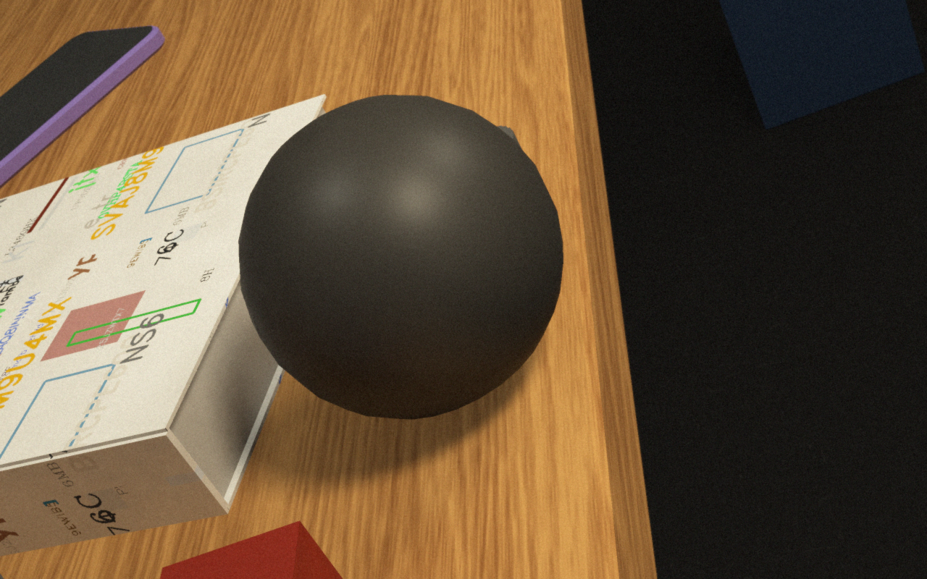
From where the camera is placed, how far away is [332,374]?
25.2 cm

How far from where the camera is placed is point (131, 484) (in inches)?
11.30

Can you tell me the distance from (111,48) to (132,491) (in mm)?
317

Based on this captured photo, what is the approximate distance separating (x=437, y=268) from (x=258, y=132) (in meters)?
0.149

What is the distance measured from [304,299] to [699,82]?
1.995m

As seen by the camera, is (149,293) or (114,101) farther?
(114,101)

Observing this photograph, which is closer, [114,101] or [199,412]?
[199,412]

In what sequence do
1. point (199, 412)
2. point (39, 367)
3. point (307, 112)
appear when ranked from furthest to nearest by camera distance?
1. point (307, 112)
2. point (39, 367)
3. point (199, 412)

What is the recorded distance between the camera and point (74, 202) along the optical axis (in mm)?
393

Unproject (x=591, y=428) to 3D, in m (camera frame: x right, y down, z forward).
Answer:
(0.025, 0.027, 0.259)

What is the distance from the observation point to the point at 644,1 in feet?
8.143

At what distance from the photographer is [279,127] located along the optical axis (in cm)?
37.0

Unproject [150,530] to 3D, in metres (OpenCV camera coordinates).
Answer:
(-0.070, 0.054, 0.295)

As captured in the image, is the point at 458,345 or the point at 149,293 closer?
the point at 458,345

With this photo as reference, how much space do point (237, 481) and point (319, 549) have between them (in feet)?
0.216

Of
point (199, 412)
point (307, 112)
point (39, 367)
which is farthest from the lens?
point (307, 112)

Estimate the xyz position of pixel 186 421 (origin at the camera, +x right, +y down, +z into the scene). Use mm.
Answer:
(-60, 29, 285)

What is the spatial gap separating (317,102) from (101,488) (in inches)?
5.23

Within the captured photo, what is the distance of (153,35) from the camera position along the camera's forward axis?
55.3 cm

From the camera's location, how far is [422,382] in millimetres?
250

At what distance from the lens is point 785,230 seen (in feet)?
5.798

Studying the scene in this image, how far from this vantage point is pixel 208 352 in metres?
0.298

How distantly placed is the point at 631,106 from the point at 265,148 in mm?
1885
